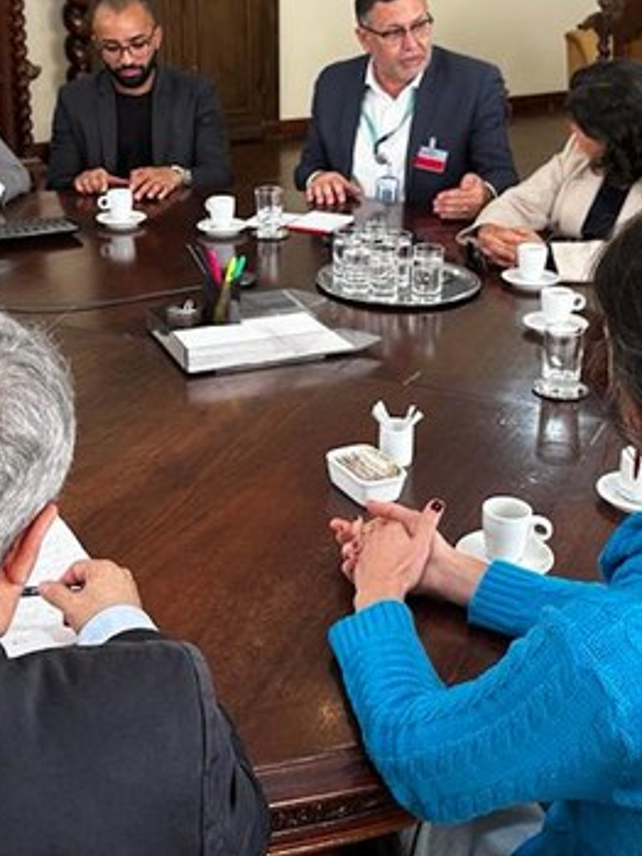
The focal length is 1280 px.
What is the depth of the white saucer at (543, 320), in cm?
220.3
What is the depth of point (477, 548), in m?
1.43
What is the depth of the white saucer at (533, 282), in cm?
247.3
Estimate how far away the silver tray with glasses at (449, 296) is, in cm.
238.3
